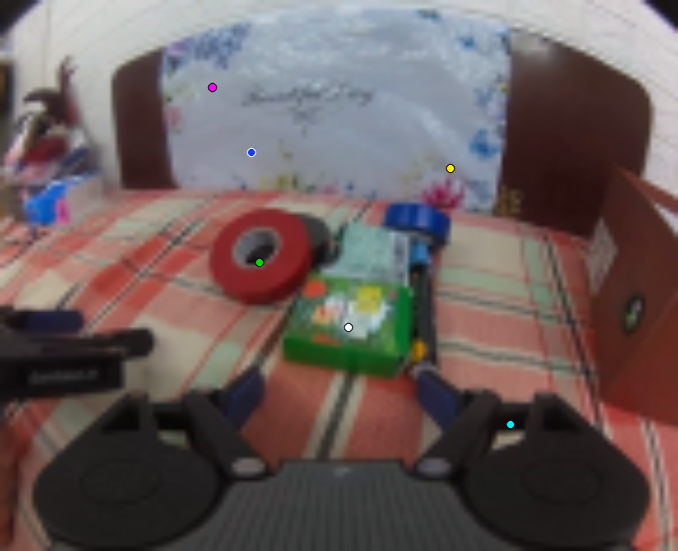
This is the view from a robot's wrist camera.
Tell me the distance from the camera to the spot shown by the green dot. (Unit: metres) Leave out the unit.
0.199

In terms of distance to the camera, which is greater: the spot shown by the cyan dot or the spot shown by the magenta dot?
spot shown by the magenta dot

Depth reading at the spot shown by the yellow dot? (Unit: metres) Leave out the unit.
0.315

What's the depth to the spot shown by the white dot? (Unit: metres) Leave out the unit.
0.155

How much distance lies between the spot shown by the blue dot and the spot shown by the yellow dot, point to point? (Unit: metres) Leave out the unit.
0.246

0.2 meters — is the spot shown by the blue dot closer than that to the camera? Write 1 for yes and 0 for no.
0

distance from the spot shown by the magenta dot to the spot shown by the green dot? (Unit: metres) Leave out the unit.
0.300

